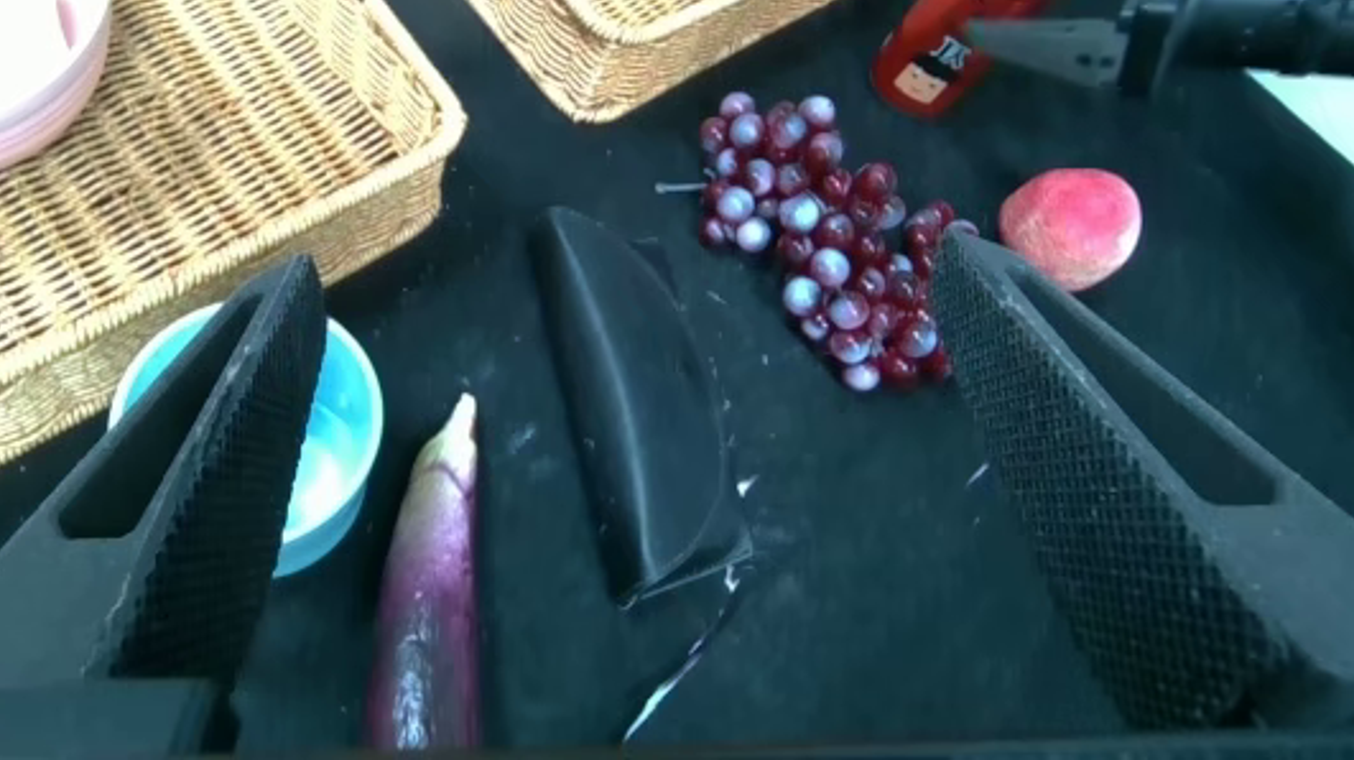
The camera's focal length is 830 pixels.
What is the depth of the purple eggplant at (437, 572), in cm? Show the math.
Real span ≈ 3.2 cm
Opposite edges: (386, 572), (473, 572)
Apparent span = 473 − 386 = 87 px
Distance from the camera = focal length × real span ÷ apparent span = 830 × 3.2 ÷ 87 = 30.5 cm
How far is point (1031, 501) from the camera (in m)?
0.099
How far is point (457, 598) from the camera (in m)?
0.297
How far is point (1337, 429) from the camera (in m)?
0.500
